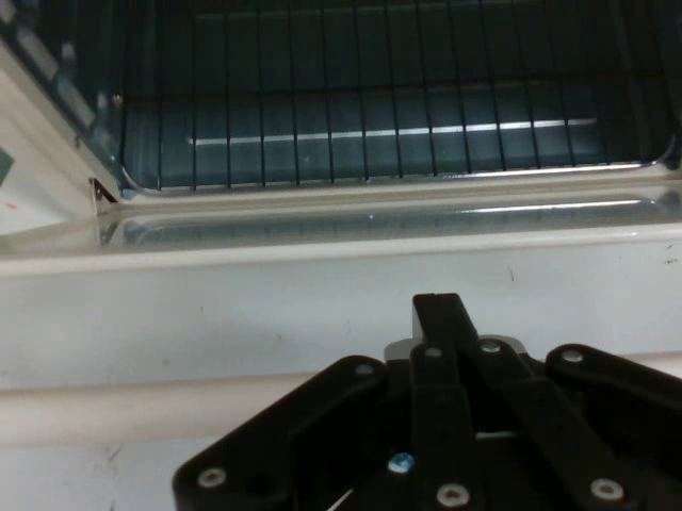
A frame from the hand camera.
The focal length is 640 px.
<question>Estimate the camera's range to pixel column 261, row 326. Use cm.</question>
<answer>46.5</answer>
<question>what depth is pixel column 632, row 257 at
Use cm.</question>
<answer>47.3</answer>
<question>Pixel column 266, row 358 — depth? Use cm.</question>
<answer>45.7</answer>
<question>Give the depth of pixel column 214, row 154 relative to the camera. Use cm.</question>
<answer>48.9</answer>
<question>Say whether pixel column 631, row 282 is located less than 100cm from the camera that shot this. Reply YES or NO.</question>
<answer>YES</answer>
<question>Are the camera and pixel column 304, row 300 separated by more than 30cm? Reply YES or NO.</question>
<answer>YES</answer>
